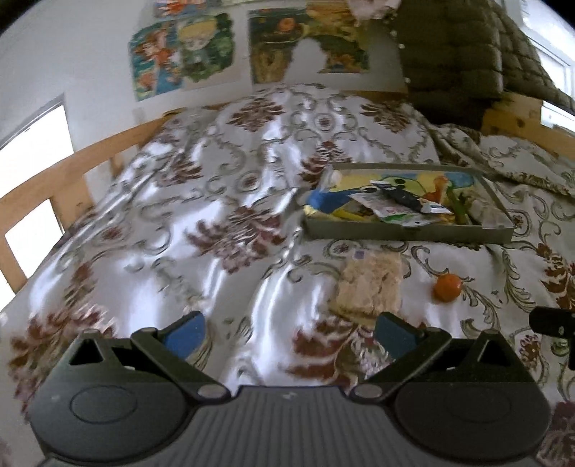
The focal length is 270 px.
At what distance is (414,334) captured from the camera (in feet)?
0.328

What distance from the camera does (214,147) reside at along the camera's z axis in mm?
631

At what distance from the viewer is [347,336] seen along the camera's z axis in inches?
10.20

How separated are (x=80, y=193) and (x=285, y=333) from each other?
53.7cm

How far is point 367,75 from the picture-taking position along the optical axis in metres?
1.001

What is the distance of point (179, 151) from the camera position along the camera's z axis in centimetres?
63.7

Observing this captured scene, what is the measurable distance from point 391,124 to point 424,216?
445mm

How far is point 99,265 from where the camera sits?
256mm

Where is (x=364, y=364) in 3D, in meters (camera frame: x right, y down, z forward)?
(0.068, 0.107, 0.225)

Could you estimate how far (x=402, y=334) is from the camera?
108 mm

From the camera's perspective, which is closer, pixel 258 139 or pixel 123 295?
pixel 123 295

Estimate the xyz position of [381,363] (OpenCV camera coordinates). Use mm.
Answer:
(85, 107, 225)

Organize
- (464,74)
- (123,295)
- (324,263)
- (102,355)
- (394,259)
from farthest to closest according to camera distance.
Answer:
(464,74) → (324,263) → (394,259) → (123,295) → (102,355)

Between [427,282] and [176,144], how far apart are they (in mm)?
786

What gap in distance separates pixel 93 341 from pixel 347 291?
0.266 meters

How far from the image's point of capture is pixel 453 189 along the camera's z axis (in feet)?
1.625

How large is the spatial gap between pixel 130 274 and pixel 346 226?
1.024 feet

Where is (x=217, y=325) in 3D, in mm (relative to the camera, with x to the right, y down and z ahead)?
(-78, 81, 268)

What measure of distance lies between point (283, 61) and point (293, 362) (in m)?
1.176

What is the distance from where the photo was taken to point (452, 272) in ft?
1.030

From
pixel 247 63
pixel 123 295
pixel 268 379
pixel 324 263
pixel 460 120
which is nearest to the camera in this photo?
pixel 268 379

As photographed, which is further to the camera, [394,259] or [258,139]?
[258,139]

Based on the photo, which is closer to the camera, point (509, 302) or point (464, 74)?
point (509, 302)
